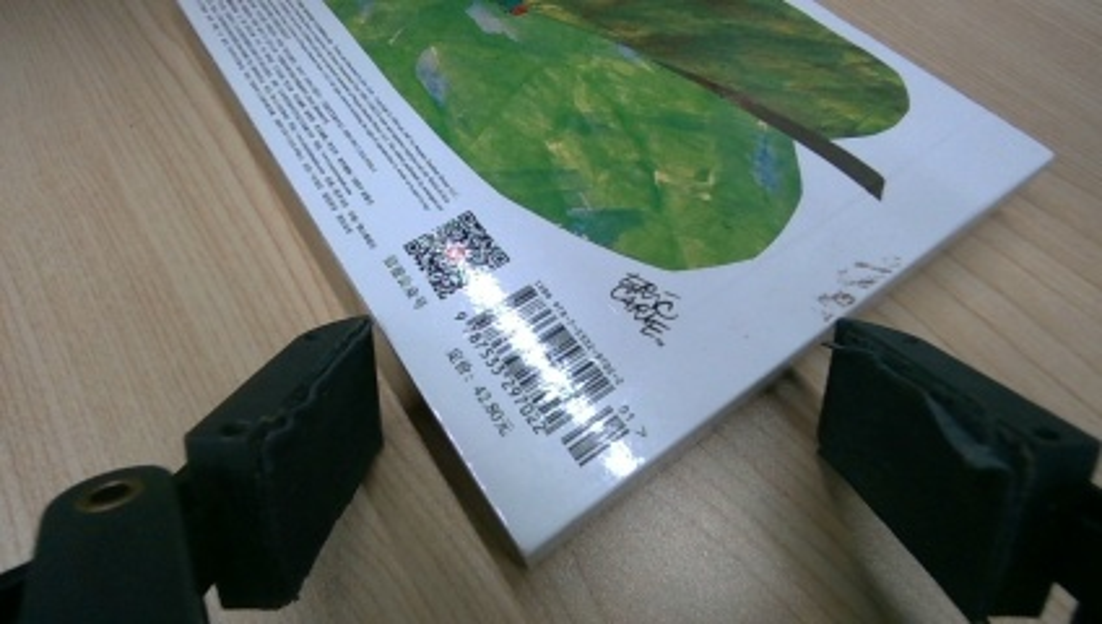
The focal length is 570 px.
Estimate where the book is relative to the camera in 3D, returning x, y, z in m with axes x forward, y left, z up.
(0.097, -0.013, 0.022)

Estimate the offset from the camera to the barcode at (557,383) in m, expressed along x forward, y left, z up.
(0.081, -0.001, -0.010)

